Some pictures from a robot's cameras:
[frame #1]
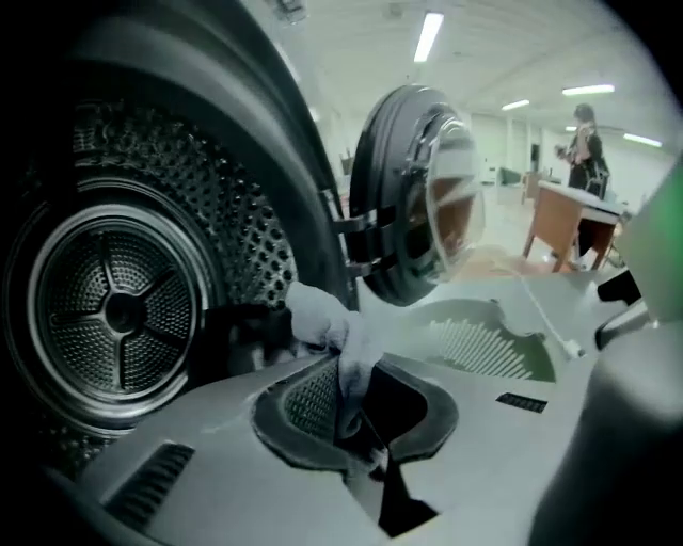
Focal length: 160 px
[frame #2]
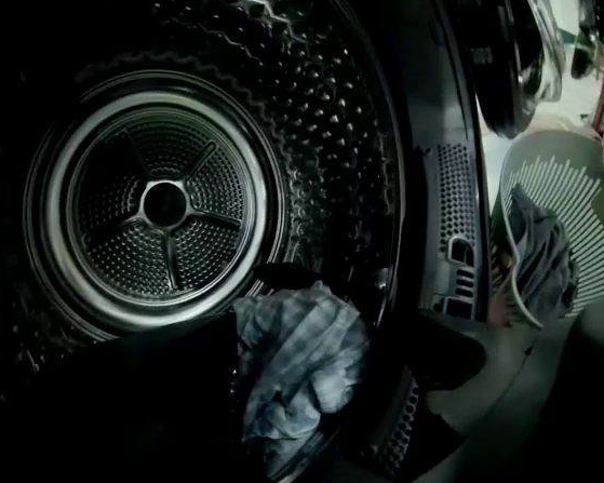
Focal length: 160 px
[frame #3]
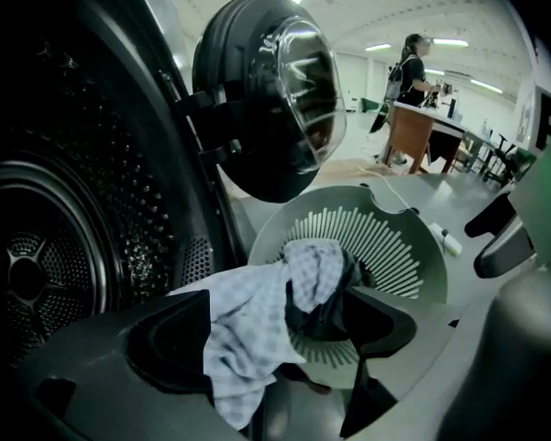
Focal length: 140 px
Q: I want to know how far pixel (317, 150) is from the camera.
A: 22.0cm.
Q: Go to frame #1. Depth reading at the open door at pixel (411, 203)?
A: 19.1cm.
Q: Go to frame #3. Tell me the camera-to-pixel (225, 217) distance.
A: 21.5cm.
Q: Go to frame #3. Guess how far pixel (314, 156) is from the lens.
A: 21.7cm.
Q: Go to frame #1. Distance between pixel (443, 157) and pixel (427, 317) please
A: 30.6cm.
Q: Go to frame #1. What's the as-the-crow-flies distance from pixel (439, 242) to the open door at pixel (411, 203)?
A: 7.3cm.
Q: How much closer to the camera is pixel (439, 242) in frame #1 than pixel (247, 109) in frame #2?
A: 11.6cm.
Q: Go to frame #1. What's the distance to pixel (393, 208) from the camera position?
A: 19.1cm.
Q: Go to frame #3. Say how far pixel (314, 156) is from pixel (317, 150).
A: 1.5cm.
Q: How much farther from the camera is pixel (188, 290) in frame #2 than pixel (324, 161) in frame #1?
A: 16.8cm.
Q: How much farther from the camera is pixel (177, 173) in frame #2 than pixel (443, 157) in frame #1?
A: 10.4cm.
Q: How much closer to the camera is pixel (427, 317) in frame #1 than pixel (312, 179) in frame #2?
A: 6.0cm.
